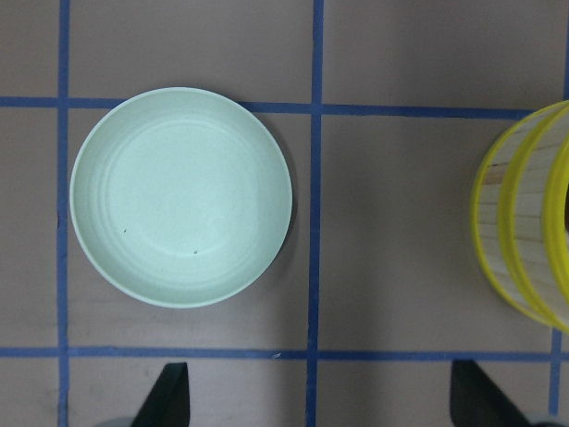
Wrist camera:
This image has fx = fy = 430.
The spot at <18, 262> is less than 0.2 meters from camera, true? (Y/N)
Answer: N
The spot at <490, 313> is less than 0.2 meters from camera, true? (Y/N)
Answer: N
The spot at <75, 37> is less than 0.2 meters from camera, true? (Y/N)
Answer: N
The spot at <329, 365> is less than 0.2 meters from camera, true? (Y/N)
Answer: N
